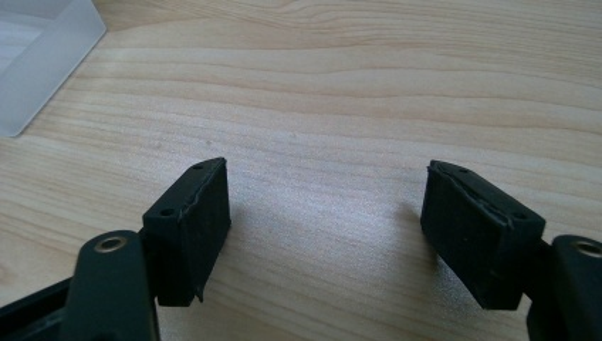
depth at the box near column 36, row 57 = 12.2 centimetres
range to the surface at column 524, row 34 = 15.3 centimetres
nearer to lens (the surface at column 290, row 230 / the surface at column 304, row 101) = The surface at column 290, row 230
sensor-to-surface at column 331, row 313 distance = 9.2 centimetres
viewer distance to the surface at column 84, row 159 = 11.7 centimetres
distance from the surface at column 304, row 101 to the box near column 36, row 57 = 10.8 centimetres
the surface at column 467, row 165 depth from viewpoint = 11.7 centimetres
